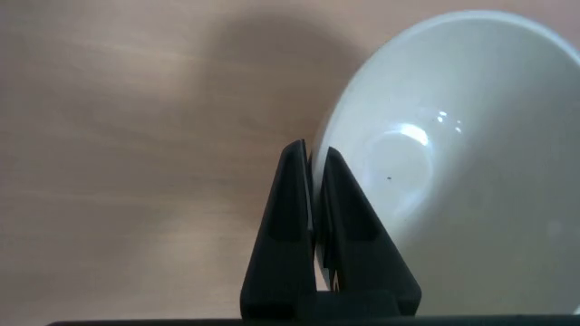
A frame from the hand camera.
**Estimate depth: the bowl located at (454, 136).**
I'd estimate 160 mm.

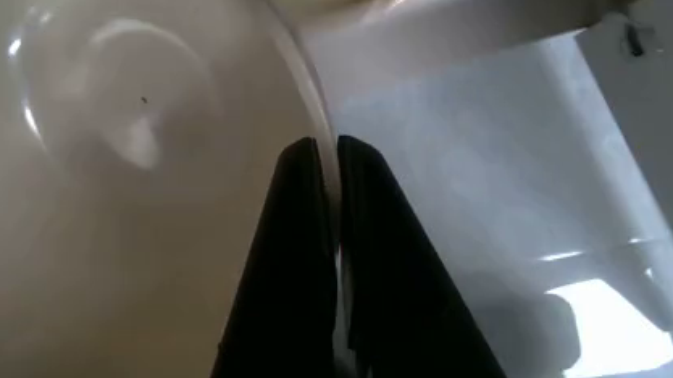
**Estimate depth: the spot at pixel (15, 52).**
I'd estimate 163 mm.

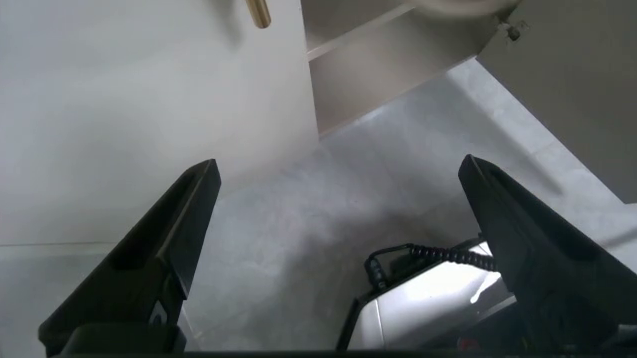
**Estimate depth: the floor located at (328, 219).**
I'd estimate 761 mm.

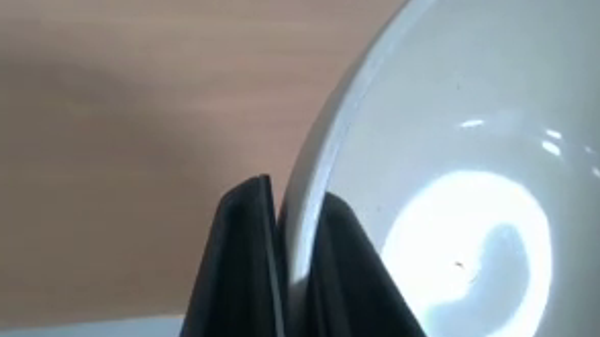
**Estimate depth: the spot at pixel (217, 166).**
I'd estimate 253 mm.

